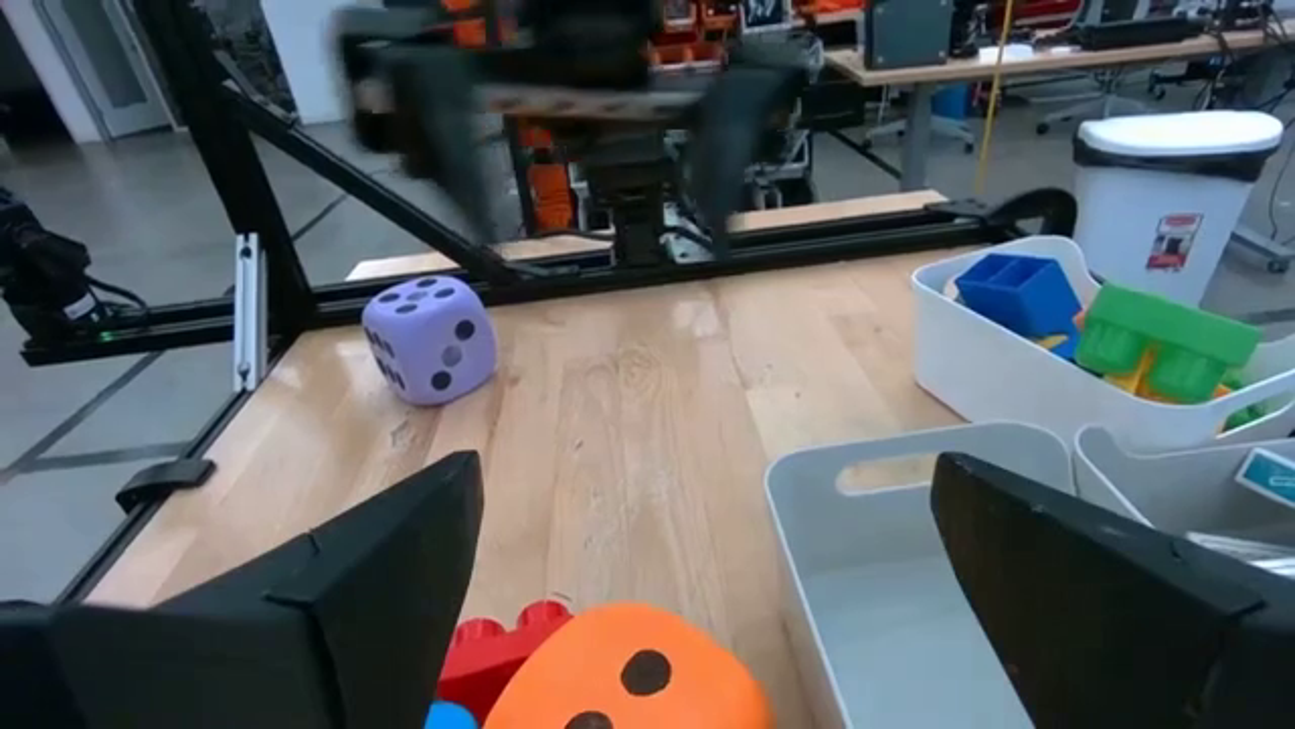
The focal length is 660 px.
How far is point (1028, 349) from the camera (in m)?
0.354
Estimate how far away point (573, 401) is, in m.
0.506
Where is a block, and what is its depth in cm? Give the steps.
Location: (429, 333)
Endpoints: (410, 280), (453, 398)
Size in the image = sqrt((453 - 410)^2 + (398 - 280)^2) = 126 px
Physical size: about 10.2 cm
Depth = focal length * physical size / size in the image = 660 * 10.2 / 126 = 53.4 cm
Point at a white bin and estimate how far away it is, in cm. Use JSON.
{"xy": [1170, 165], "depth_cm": 170.6}
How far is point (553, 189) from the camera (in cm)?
264.4
